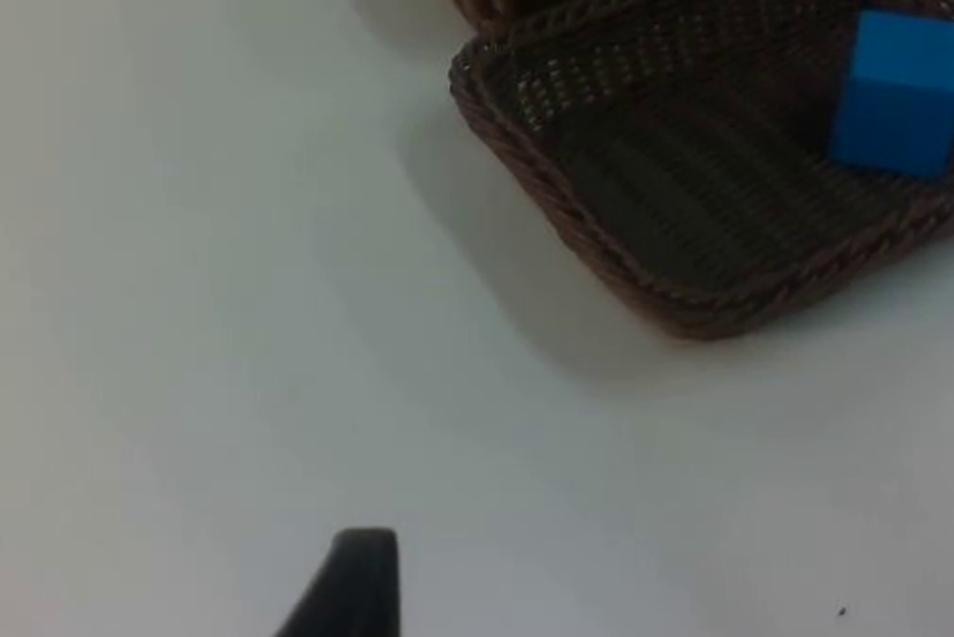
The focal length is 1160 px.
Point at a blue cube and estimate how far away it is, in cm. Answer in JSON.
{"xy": [907, 91], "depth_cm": 50.1}
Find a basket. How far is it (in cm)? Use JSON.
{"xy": [660, 106], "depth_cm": 57.1}
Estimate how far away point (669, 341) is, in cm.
49.5
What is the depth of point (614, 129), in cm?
56.0
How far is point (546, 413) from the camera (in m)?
0.473
